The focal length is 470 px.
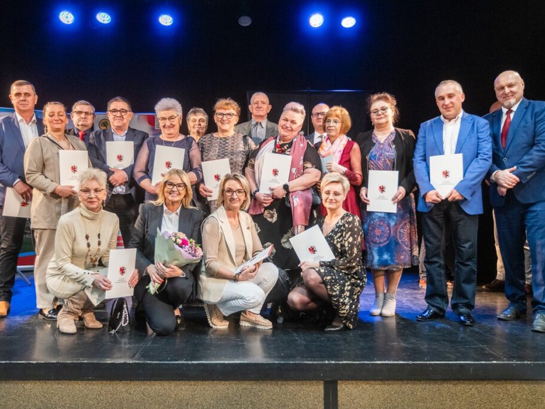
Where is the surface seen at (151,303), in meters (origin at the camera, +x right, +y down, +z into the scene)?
(-0.83, 0.68, 3.18)

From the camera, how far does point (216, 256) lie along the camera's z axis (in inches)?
127

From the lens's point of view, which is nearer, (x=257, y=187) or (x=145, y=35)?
(x=257, y=187)

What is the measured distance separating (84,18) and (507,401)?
20.4 feet

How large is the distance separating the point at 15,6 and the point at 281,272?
16.6 feet

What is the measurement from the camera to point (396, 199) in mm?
3542

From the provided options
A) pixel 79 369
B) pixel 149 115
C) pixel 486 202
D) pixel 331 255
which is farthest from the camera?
pixel 149 115

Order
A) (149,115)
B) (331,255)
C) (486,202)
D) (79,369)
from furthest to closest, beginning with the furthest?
1. (149,115)
2. (486,202)
3. (331,255)
4. (79,369)

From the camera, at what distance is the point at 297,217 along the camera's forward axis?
358 centimetres

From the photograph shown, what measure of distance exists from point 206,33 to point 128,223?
3.50 metres

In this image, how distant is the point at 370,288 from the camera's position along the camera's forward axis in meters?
5.32

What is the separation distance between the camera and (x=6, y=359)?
2.57 meters

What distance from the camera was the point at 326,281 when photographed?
314cm

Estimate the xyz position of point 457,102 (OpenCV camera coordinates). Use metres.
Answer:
(1.36, -0.75, 3.43)

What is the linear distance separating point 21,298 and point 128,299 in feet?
3.40

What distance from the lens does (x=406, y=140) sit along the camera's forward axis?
367 cm

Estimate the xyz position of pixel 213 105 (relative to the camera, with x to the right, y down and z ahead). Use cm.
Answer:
(-82, -138, 647)

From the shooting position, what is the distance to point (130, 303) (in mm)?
4419

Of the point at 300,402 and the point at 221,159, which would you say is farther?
the point at 221,159

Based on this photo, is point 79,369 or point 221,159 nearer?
point 79,369

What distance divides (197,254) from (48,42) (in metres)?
4.71

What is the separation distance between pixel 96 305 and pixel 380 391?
1.95m

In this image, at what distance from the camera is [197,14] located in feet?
20.5
